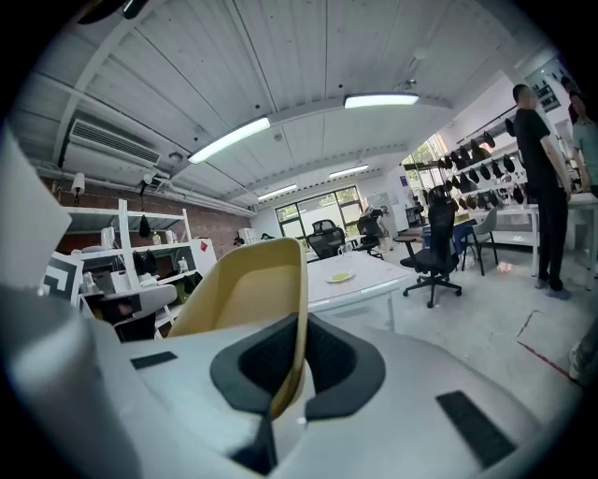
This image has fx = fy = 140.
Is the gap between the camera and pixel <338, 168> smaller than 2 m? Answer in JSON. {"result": false}
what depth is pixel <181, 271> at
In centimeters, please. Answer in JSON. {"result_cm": 170.1}
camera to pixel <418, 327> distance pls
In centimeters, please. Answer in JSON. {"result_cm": 107.6}
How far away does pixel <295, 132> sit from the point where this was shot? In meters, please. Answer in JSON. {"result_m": 2.235}
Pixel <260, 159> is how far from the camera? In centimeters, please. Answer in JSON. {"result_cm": 278.4}
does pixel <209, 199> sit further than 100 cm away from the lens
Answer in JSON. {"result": true}
